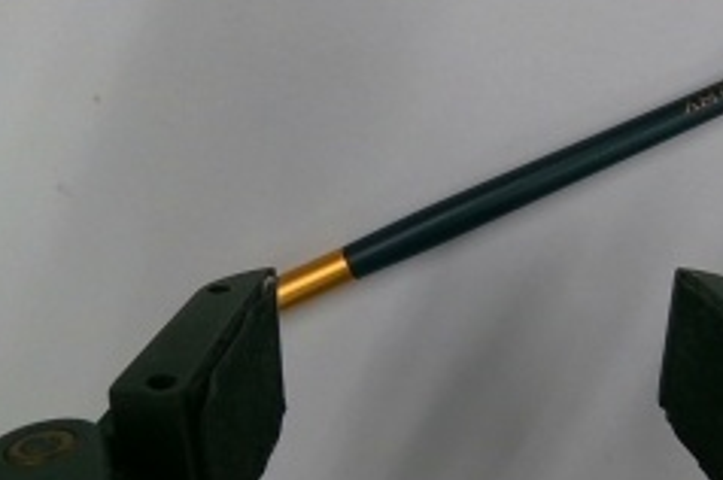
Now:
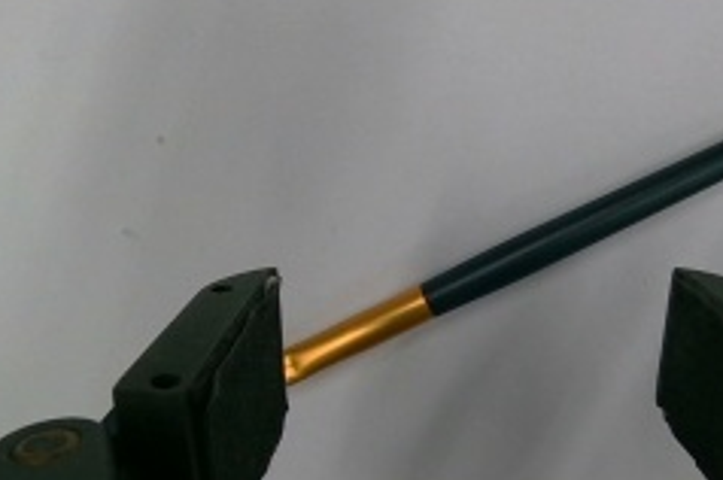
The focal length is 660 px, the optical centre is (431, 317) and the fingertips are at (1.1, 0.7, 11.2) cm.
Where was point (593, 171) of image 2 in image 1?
[514, 143]
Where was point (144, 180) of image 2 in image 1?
[86, 142]
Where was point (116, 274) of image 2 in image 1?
[60, 237]
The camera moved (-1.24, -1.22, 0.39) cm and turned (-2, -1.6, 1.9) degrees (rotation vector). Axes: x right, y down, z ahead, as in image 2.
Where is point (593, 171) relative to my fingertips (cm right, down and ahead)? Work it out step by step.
Match in image 1: (514, 143)
Lens distortion: small
With the camera's turn undone = (514, 143) rotated by (2, 1.6, -1.9) degrees = (527, 114)
Parallax in x = 527 - 593 = -66 px
Pixels from centre = 527 - 431 = 96 px
Depth = (focal length × move right - pixels from centre × move ahead) / parallax = (660 × (-1.24) - 96 × 0.39) / (-66) = (-818.4 - 37.44) / (-66) = -855.84 / (-66) = 13.0 cm
Right of the camera = (x - centre x) × depth / focal length = (593 - 431) × 13.0 / 660 = 3.2 cm
Down from the camera = (y - centre y) × depth / focal length = (171 - 317) × 13.0 / 660 = -2.9 cm
Offset = (right, down, depth) - fingertips = (3.2, -2.9, 13.0) - (1.1, 0.7, 11.2) = (2.1, -3.6, 1.8) cm
Between the fingers? no
